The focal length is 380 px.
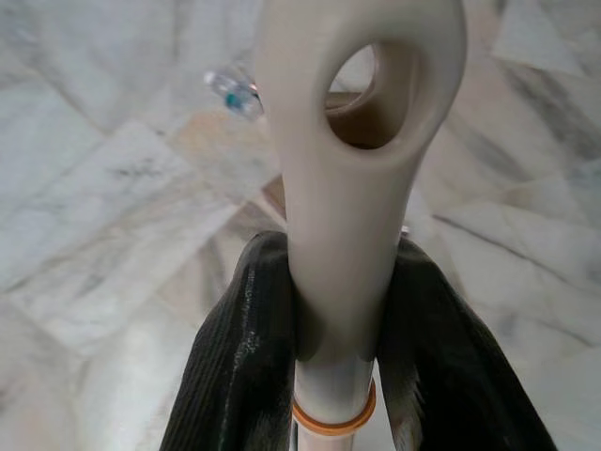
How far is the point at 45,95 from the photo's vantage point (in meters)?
0.85

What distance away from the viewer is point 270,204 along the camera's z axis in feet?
2.51

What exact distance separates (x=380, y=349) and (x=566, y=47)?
3.639ft

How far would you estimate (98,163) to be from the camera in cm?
81.6

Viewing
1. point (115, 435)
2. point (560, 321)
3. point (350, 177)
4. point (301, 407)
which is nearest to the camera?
point (350, 177)

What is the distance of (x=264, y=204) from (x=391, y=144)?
0.72 meters

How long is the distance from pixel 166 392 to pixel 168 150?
0.48m

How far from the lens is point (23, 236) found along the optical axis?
775 mm

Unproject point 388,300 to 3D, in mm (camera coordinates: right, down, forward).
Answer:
(17, 15, 77)

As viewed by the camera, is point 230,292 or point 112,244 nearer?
point 230,292

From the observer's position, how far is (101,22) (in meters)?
0.89

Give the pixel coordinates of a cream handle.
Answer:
(362, 142)

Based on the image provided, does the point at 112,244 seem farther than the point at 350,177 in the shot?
Yes

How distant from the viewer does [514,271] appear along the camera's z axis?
2.614 feet

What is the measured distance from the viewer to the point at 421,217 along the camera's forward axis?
0.80 metres

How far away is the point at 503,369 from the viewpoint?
6.0 cm

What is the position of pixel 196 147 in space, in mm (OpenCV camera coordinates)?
(-231, -167, 812)

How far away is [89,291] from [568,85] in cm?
112.2
